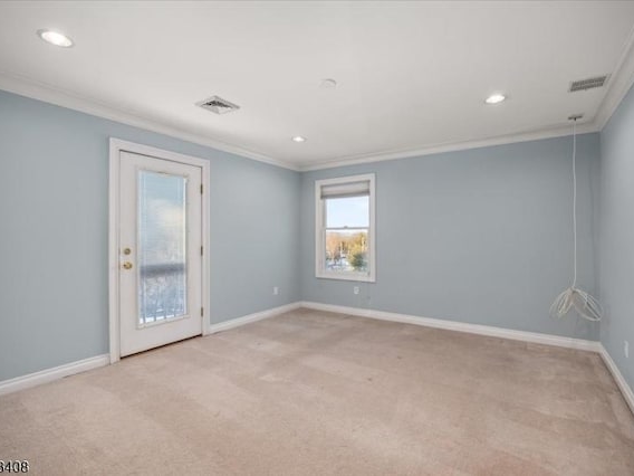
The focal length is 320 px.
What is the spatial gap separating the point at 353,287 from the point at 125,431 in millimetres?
3618

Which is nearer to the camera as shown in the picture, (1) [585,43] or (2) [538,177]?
(1) [585,43]

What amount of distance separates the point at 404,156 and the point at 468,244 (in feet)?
5.13

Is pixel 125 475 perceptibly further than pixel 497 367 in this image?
No

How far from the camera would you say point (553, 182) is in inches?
146

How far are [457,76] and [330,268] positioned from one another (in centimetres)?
362

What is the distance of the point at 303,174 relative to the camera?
19.0 feet

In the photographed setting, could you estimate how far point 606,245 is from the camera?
122 inches

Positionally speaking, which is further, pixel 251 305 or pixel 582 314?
pixel 251 305

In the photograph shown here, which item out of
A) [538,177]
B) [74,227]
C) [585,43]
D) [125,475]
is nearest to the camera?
[125,475]

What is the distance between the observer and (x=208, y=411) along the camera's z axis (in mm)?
2334

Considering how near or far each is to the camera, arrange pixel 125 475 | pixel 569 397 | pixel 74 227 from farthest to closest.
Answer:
pixel 74 227, pixel 569 397, pixel 125 475

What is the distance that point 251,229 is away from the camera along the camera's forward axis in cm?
484

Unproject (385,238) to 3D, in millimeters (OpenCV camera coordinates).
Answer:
(1064, 8, 4901)

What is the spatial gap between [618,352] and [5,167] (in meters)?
5.35

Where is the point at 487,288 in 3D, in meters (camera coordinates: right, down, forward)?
(2.22, 0.66, 4.09)

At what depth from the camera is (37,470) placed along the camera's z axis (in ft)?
5.80

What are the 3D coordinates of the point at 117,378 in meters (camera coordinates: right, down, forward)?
(-1.77, 1.25, 2.90)

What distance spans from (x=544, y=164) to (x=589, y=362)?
2215mm

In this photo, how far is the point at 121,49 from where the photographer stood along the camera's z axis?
7.27 feet

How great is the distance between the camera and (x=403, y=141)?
4311 millimetres

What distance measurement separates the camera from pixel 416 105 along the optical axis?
122 inches

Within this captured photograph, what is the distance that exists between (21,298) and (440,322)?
4.55 meters
